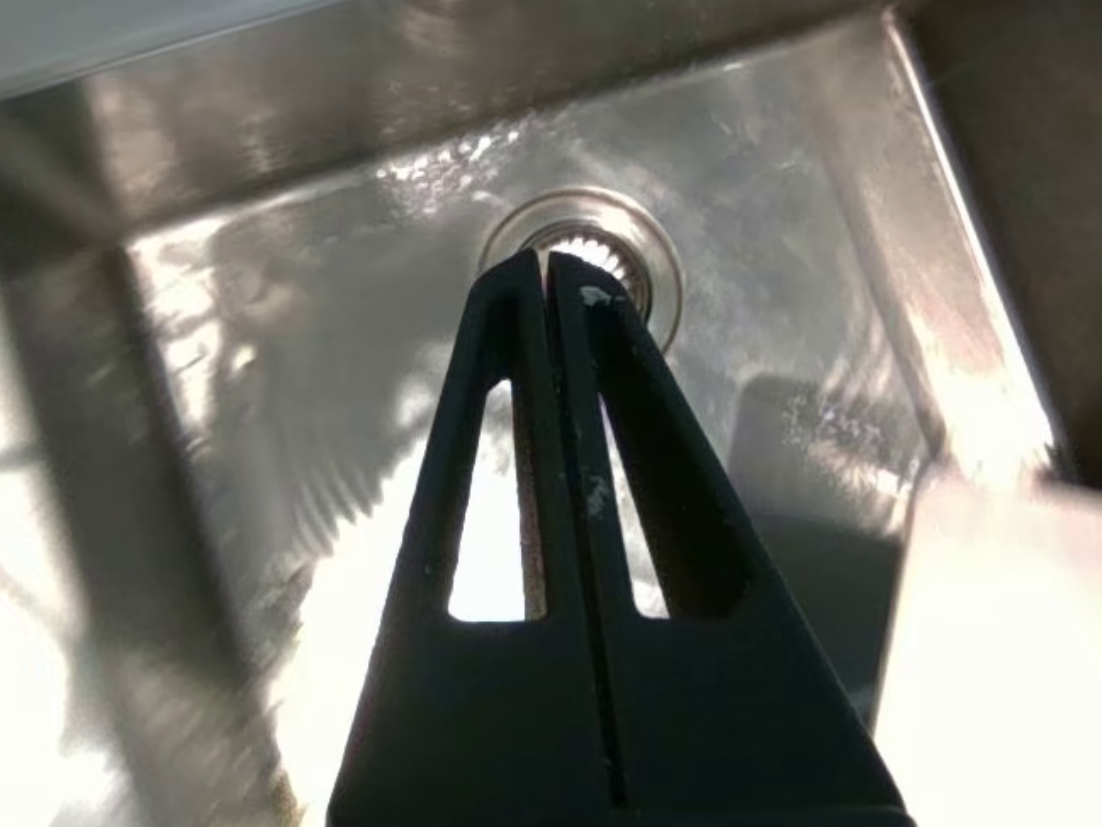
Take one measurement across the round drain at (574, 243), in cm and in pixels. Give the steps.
Actual span ≈ 10.9 cm
Edges: (510, 216), (680, 289)
Apparent span = √((680 - 510)² + (289 - 216)²) = 185 px
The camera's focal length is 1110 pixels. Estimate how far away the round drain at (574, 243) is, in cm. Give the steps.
Distance from the camera = focal length · actual span / apparent span = 1110 · 10.9 / 185 = 65.4 cm
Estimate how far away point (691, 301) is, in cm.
65.0
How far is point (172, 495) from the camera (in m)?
0.569
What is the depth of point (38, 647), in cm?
37.7
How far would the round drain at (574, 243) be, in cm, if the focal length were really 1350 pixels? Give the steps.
Distance from the camera = focal length · actual span / apparent span = 1350 · 10.9 / 185 = 79.5 cm
